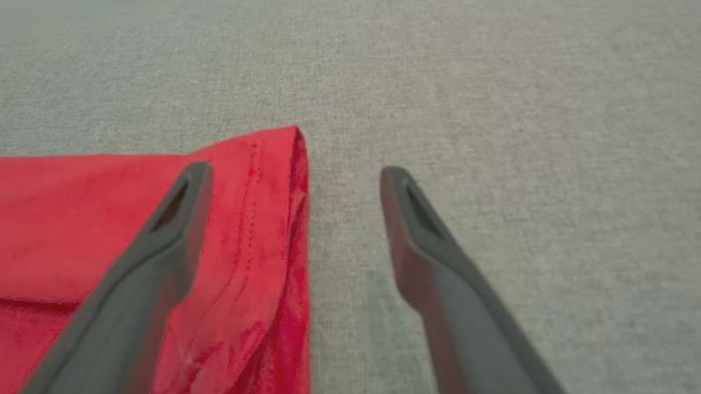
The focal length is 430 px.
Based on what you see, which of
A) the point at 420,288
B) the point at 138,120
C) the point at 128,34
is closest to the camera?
the point at 420,288

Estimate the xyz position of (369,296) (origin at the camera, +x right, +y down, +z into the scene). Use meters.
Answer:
(0.005, 0.031, 0.139)

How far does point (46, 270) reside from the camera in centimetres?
13.6

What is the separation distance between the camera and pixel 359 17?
248mm

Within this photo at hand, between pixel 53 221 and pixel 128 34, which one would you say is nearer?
pixel 53 221

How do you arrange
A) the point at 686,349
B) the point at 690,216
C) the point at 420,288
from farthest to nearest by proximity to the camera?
the point at 690,216 → the point at 686,349 → the point at 420,288

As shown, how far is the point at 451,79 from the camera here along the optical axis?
0.661ft

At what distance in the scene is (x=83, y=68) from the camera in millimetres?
227

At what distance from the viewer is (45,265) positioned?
0.450ft

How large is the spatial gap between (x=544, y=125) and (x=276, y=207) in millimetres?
115

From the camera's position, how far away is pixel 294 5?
269 millimetres

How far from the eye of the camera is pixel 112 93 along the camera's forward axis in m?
0.208

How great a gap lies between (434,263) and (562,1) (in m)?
0.231

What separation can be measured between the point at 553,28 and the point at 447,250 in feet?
0.636

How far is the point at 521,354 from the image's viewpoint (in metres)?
0.070

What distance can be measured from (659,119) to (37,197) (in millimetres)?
249

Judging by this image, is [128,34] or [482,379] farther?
[128,34]

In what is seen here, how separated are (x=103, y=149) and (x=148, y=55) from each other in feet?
0.263

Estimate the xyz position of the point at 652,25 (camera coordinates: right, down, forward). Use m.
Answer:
(0.154, -0.088, 0.225)

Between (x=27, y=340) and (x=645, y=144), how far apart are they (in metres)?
0.229

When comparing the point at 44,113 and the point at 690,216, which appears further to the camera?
the point at 44,113

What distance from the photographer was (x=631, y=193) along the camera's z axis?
0.527 ft

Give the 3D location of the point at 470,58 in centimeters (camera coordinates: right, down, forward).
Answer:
(5.8, -6.8, 21.2)
